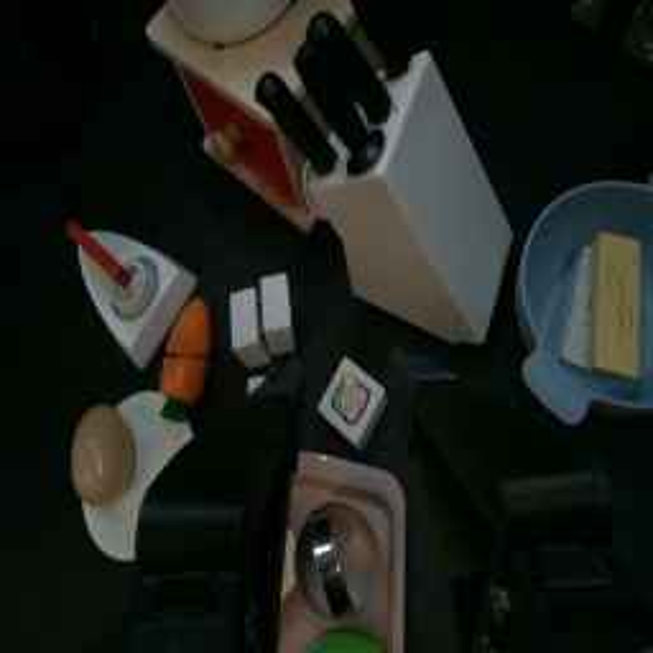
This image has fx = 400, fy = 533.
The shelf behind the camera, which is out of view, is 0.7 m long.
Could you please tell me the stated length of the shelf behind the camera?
It is 0.7 m.
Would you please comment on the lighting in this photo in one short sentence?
The photo is dimly lit, with dark shadows around the edges.
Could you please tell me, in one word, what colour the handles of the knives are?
Black
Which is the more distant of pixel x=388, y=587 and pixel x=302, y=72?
Pixel x=388, y=587 is the farther one.
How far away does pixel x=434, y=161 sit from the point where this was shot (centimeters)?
Approximately 24.8cm.
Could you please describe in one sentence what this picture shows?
A gripper is held over a dark surface with toy food, a knife block, small white blocks, a pink tray and a blue container on it.
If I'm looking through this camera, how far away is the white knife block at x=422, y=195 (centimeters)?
The camera is 24.2cm from the white knife block at x=422, y=195.
